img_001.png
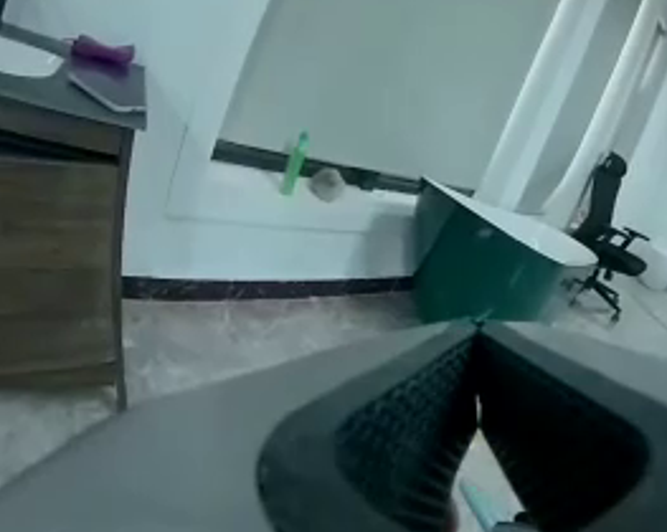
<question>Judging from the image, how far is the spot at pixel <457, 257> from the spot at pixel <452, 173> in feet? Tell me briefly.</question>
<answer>Just about 2.7ft.</answer>
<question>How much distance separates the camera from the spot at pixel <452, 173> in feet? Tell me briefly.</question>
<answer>Around 6.7ft.</answer>
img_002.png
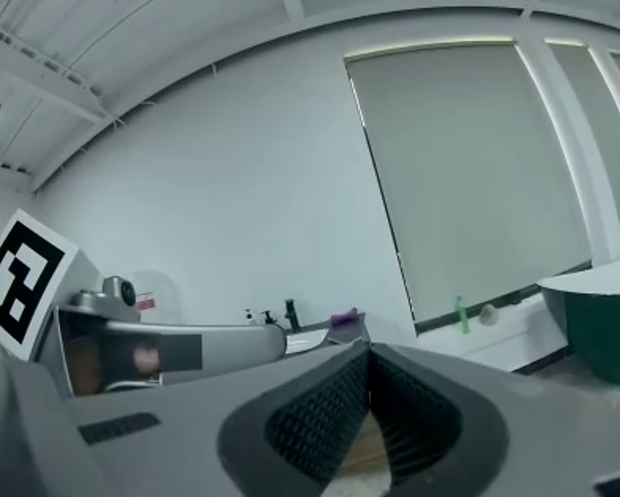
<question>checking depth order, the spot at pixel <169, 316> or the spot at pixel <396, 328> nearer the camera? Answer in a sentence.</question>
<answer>The closer one is the spot at pixel <396, 328>.</answer>
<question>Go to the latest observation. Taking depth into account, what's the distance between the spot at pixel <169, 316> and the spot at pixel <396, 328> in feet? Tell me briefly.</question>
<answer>Just about 5.1ft.</answer>
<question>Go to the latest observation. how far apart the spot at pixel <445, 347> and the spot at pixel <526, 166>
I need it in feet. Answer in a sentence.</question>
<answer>The distance is about 4.7ft.</answer>
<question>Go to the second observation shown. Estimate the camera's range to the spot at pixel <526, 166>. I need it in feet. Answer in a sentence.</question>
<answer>It's 4.0ft away.</answer>
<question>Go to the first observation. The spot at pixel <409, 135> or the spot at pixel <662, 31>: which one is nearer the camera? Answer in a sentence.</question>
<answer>The nearer one is the spot at pixel <409, 135>.</answer>
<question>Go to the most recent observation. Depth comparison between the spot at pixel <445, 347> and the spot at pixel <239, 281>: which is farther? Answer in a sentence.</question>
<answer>The more distant is the spot at pixel <239, 281>.</answer>
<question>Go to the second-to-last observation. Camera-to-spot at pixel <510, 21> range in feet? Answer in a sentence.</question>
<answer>Its depth is about 5.1ft.</answer>
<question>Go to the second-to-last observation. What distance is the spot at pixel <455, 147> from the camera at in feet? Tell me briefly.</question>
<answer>6.3ft, roughly.</answer>
